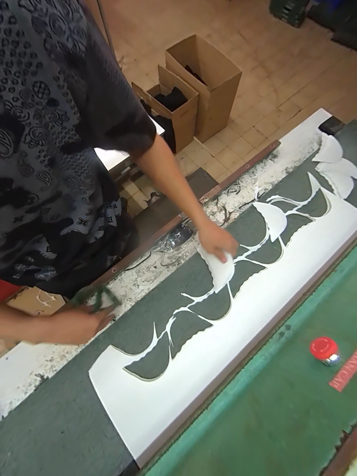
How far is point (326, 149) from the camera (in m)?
0.62
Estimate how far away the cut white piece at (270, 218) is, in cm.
56.8
